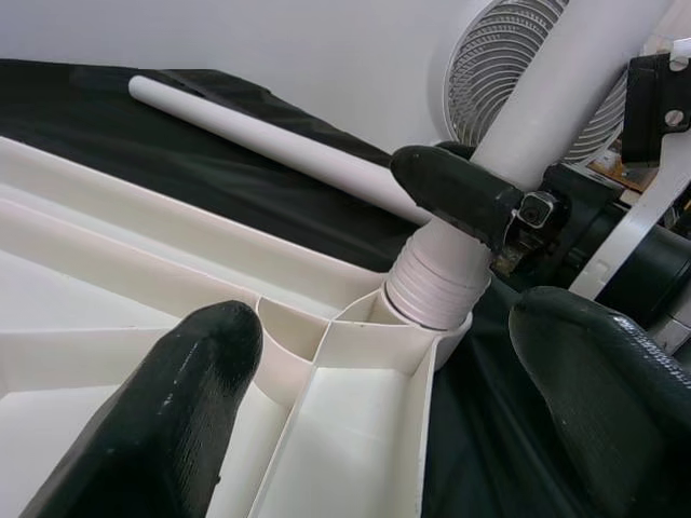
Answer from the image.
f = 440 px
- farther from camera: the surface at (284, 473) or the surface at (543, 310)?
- The surface at (284, 473) is deeper.
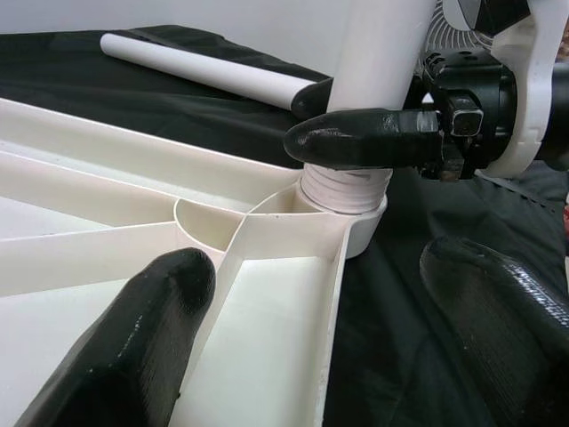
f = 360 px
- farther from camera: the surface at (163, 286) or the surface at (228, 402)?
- The surface at (228, 402) is deeper.
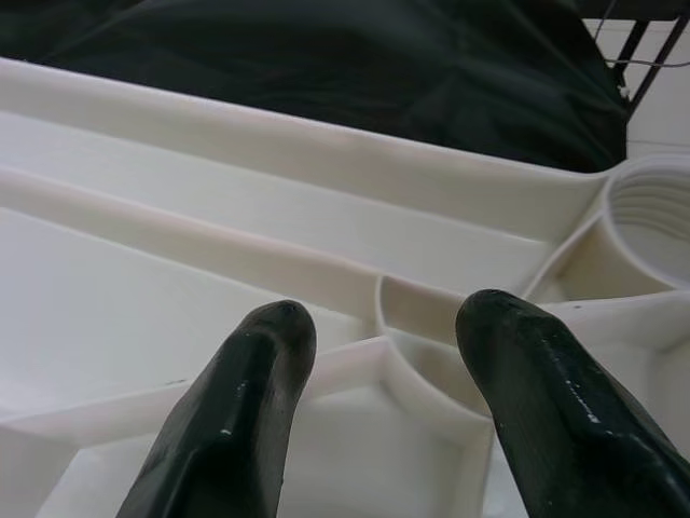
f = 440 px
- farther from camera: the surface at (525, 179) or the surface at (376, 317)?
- The surface at (525, 179) is deeper.
